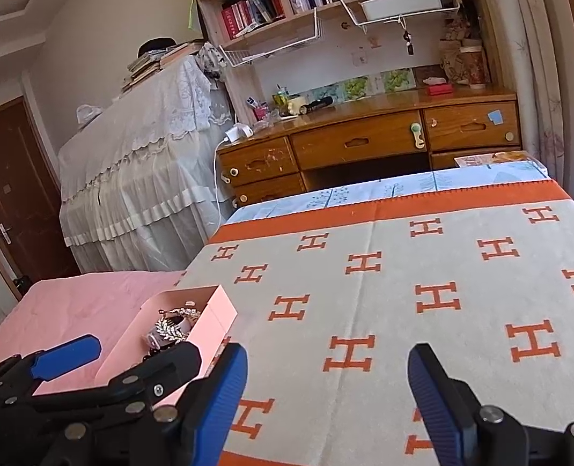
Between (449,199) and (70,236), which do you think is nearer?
(449,199)

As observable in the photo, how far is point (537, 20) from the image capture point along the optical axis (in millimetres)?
613

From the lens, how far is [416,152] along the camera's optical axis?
106.1 cm

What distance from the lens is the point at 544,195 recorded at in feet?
1.297

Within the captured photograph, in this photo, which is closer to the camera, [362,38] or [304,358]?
[304,358]

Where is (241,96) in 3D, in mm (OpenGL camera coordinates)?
(-237, 677, -1529)

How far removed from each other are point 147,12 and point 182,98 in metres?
0.908

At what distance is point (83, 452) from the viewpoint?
5.6 cm

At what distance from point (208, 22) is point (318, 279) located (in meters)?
1.472

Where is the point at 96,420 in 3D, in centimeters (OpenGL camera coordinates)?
(-6.6, -5.9, -8.2)

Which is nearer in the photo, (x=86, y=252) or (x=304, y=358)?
(x=304, y=358)

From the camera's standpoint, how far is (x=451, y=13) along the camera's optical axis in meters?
1.076

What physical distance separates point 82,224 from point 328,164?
1.693 metres

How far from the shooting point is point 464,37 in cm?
109.8

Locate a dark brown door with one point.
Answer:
(18, 193)

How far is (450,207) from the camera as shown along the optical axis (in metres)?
0.460

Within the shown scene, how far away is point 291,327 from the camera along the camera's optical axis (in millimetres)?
358

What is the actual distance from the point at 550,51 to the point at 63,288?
2.050 m
